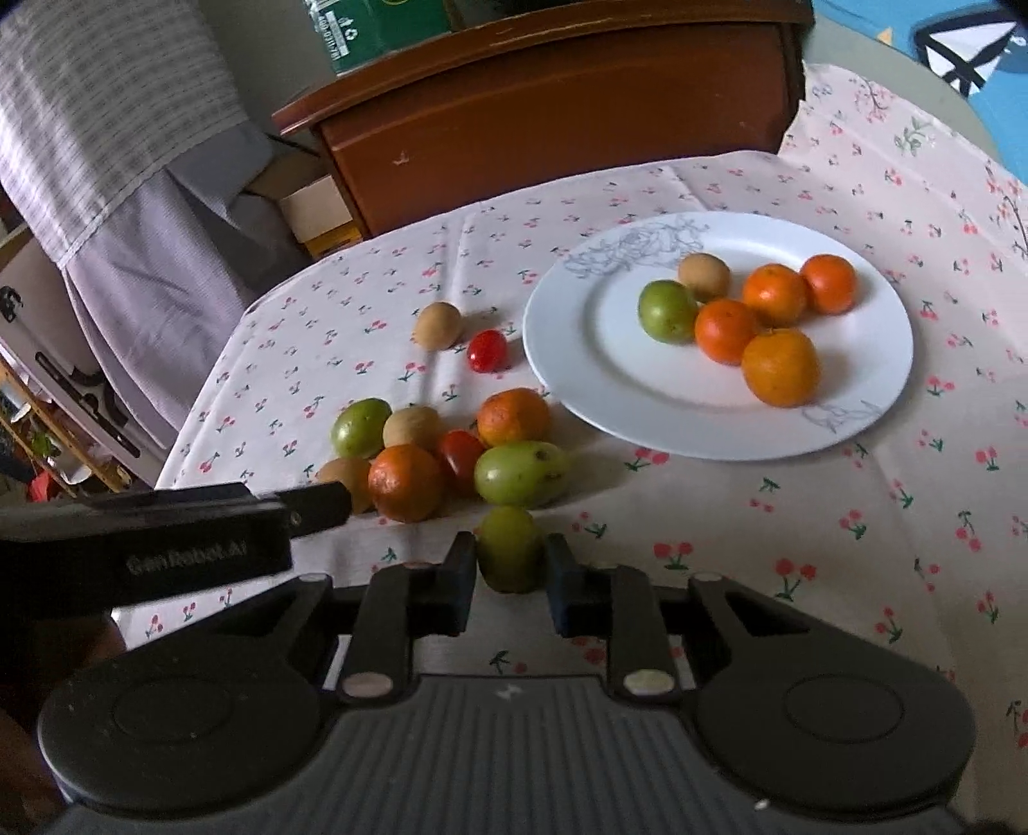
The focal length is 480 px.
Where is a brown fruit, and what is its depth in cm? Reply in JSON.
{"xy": [704, 275], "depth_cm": 21.7}
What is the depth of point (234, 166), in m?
0.49
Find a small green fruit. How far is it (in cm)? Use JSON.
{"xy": [509, 546], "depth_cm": 13.6}
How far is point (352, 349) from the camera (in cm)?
31.2
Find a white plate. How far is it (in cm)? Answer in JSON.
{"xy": [579, 360], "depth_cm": 21.9}
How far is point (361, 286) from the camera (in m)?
0.37
